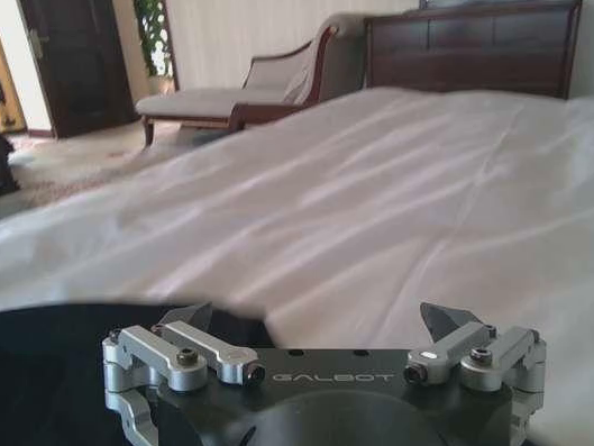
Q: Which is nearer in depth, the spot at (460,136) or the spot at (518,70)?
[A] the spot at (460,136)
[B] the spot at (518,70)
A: A
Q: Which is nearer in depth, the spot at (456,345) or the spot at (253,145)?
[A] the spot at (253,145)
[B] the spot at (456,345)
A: B
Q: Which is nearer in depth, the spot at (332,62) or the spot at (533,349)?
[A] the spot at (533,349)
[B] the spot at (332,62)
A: A
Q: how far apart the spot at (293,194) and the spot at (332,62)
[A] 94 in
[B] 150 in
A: A
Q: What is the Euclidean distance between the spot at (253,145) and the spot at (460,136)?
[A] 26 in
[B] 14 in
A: B
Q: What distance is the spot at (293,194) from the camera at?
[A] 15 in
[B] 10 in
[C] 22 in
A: C
